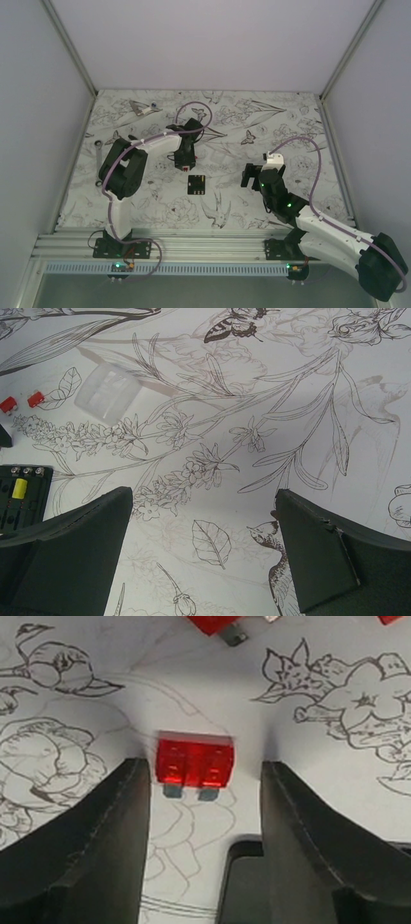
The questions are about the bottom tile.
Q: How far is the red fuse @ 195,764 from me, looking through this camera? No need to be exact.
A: 0.15 metres
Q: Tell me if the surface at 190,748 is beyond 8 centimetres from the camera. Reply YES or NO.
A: YES
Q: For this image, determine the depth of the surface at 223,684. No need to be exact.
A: 0.14 metres
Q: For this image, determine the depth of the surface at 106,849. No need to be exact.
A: 0.10 metres
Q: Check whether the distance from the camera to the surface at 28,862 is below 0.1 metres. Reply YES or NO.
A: YES
